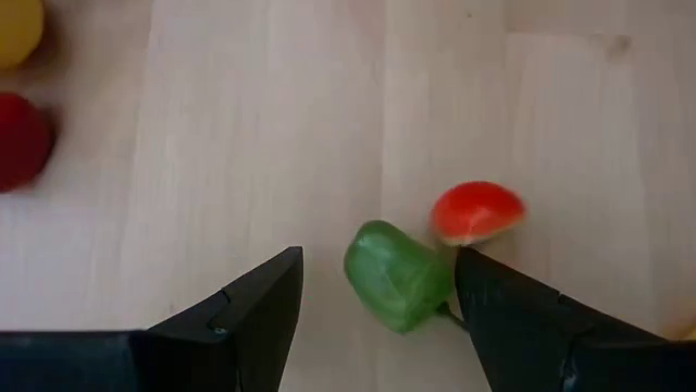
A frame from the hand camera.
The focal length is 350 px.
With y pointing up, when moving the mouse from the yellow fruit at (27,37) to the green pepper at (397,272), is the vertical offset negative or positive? negative
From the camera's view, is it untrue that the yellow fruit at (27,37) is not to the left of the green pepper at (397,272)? yes
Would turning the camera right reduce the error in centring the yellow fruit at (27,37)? no
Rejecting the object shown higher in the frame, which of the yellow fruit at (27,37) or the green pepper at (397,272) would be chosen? the green pepper
